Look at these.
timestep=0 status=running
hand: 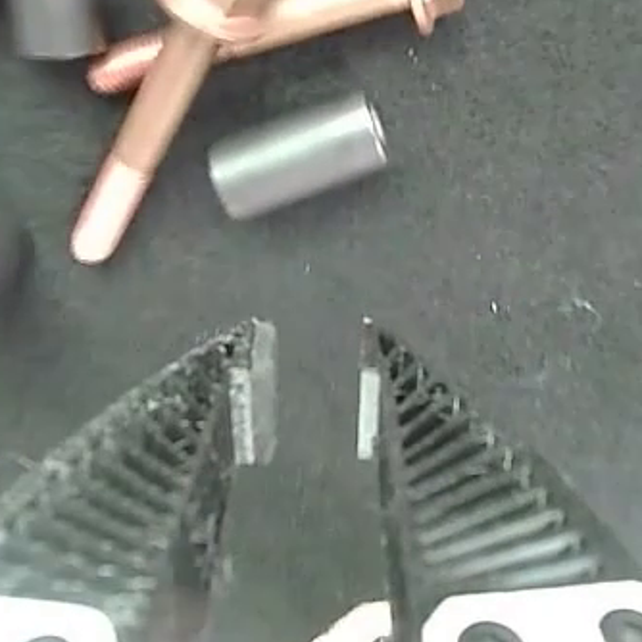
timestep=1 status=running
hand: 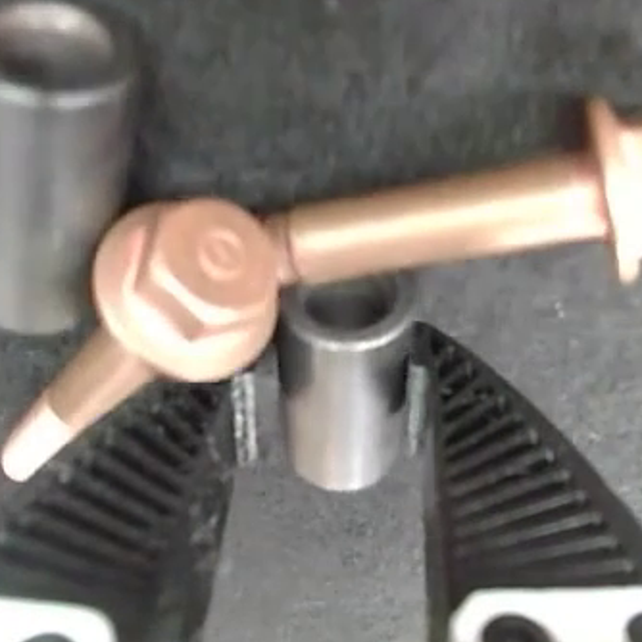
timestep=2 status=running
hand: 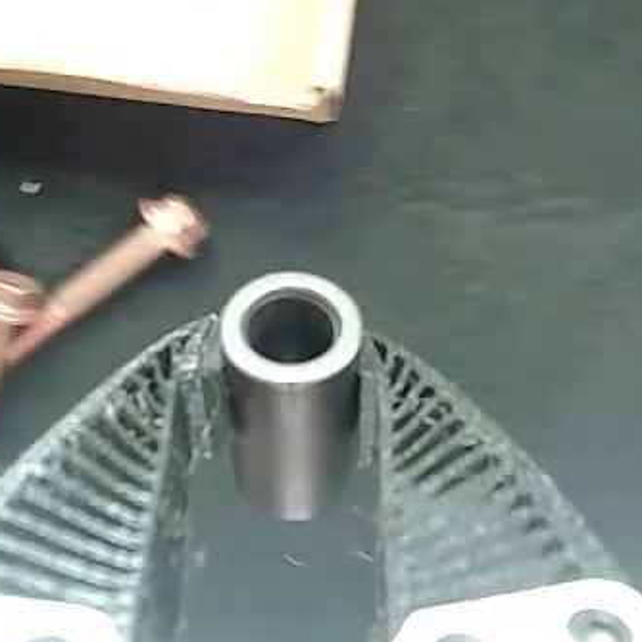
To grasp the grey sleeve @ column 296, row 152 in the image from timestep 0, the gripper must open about 18mm.
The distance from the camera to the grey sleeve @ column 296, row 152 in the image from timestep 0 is 185mm.
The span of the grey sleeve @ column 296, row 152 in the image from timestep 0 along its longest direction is 39mm.
